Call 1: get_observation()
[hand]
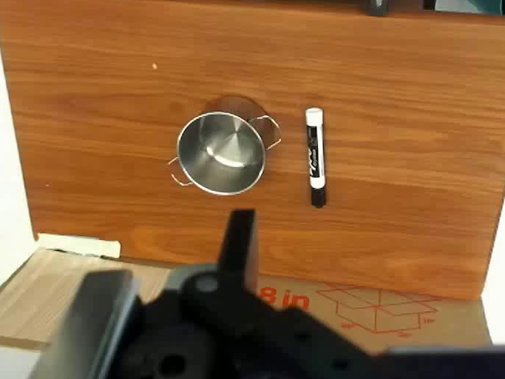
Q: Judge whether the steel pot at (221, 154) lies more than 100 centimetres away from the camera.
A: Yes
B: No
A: B
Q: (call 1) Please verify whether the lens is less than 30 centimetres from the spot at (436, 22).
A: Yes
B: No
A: B
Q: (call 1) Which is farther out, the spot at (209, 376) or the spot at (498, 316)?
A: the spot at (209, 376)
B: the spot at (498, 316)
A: B
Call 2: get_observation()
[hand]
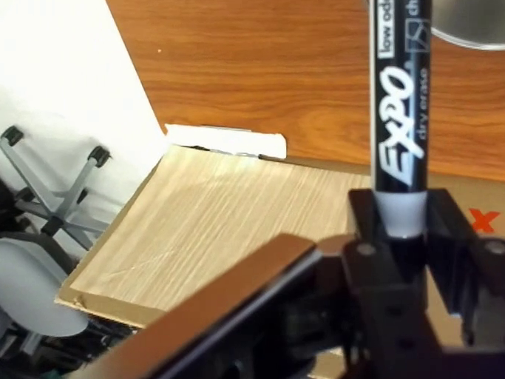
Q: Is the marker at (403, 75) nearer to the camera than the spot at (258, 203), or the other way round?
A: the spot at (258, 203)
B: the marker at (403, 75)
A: B
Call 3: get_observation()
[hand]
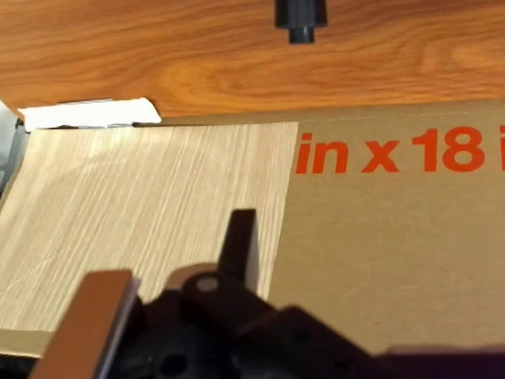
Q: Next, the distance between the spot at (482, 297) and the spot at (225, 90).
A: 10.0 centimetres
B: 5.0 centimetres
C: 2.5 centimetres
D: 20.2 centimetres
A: D
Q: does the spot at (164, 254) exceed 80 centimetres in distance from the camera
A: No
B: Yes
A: A
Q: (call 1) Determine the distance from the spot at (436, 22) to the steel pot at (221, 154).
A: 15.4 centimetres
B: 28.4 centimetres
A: B
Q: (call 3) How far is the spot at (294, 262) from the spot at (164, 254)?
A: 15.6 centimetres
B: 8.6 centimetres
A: B
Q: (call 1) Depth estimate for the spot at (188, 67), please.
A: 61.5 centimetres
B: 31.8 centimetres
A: A
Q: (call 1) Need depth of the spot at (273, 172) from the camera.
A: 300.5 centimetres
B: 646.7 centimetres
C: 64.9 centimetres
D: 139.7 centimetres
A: C
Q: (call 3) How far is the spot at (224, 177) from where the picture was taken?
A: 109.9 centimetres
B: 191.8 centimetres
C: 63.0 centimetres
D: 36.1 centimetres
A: D
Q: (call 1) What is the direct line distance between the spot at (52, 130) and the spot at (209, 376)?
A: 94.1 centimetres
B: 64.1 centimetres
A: B
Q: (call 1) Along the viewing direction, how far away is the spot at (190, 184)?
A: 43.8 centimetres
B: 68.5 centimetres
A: B
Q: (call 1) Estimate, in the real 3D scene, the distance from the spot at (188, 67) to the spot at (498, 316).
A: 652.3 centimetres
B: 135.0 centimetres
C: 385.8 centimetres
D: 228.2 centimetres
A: B
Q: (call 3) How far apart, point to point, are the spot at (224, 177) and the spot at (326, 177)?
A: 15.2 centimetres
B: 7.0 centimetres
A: B
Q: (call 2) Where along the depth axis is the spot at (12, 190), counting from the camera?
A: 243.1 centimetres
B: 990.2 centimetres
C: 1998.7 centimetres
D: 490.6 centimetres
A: A
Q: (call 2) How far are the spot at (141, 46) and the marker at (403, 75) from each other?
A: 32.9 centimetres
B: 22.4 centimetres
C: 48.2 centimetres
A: A
